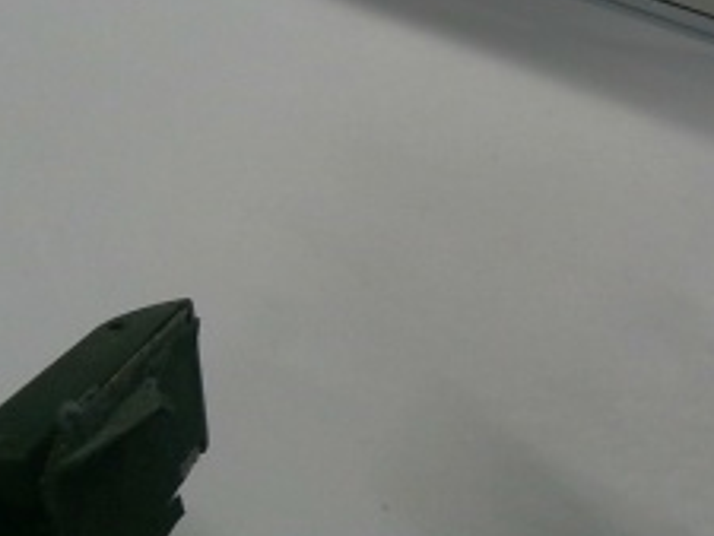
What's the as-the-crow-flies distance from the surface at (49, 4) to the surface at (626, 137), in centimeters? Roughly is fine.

19 centimeters.

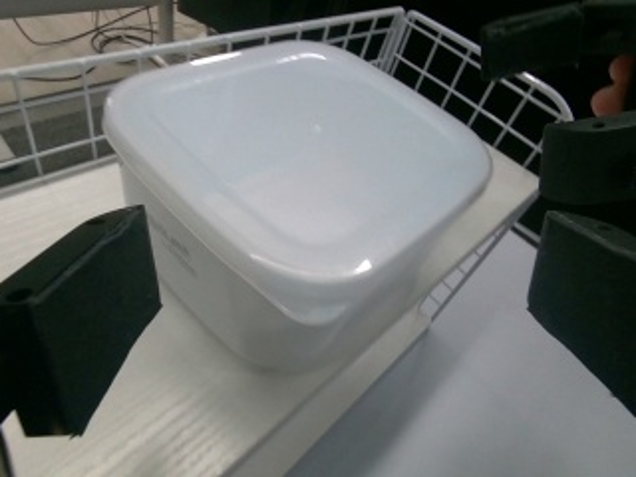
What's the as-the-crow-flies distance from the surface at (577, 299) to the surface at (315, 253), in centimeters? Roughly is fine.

6 centimeters.

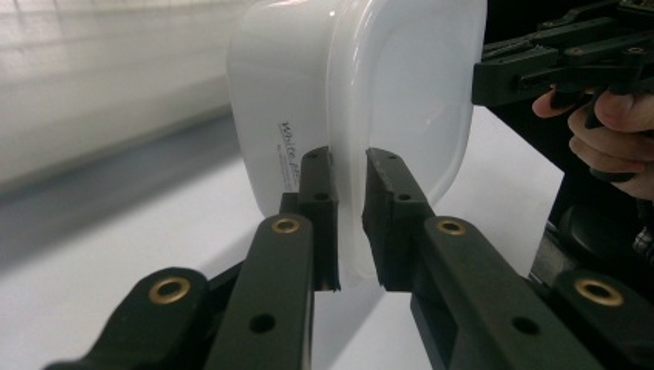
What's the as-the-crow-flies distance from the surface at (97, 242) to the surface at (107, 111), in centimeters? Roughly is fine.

10 centimeters.

